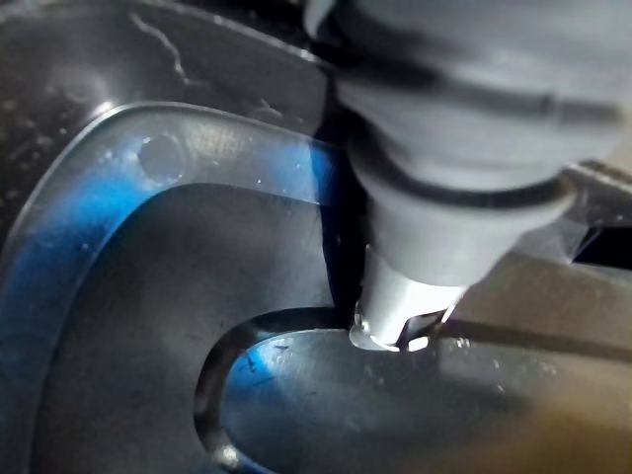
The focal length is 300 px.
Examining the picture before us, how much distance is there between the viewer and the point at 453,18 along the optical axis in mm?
94

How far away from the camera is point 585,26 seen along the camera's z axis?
0.086 meters
